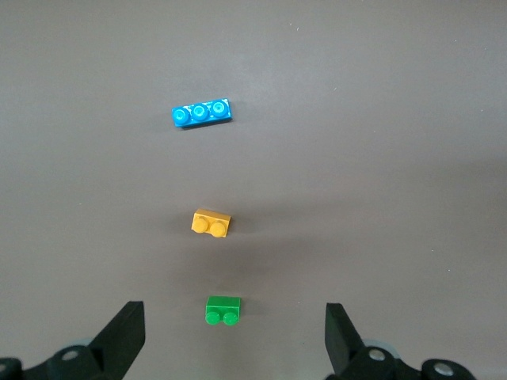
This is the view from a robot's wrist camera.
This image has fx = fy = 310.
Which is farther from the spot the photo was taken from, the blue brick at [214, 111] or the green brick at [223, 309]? The green brick
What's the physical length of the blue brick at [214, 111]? Approx. 3.7 inches
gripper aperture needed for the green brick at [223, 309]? Approx. 2.4 inches
